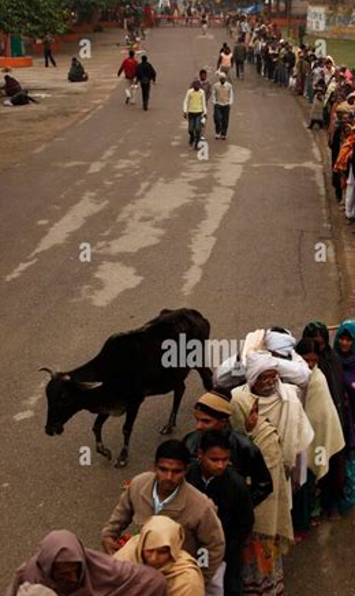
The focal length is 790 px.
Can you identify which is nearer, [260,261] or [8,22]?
[260,261]

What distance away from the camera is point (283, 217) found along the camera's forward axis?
44.6 ft

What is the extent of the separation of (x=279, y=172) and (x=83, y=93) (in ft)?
44.0

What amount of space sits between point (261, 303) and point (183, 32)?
52.8 metres

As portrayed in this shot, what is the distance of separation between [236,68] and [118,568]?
29.8m

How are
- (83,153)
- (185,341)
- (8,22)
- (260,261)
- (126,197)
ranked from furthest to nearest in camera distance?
(8,22) → (83,153) → (126,197) → (260,261) → (185,341)

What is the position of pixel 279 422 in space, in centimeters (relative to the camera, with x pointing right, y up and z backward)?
(60, -73, -461)

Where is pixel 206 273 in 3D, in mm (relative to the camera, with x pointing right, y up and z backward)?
(399, 323, -10794)

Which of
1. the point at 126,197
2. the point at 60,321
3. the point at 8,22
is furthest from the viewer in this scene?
the point at 8,22

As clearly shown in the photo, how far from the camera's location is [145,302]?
9.81 meters

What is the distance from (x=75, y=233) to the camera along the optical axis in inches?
504

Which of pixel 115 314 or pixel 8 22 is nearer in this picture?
pixel 115 314

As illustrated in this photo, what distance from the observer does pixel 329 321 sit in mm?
9167

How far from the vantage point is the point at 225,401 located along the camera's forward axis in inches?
173

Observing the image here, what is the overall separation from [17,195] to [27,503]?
1006 cm

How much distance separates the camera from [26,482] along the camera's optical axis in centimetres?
623

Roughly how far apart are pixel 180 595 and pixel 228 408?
1.20 m

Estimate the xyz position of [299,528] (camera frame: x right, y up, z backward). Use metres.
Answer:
(0.87, -1.64, -5.48)

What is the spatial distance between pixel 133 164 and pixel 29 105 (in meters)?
9.27

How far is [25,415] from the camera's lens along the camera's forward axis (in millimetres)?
7285

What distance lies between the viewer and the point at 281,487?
4.49 m

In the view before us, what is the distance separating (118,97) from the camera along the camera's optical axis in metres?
27.1

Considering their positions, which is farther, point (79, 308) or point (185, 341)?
point (79, 308)
